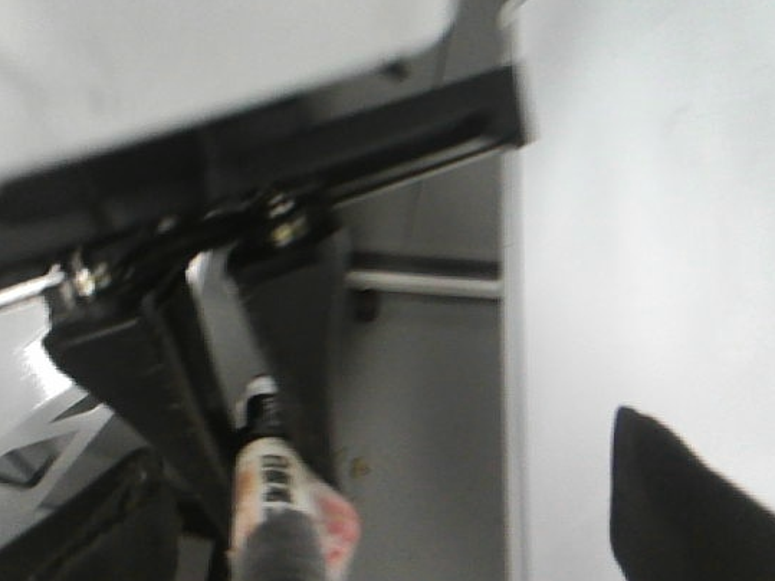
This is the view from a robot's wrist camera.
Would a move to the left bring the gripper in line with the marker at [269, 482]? Yes
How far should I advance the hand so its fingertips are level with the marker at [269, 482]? Around 2.8 cm
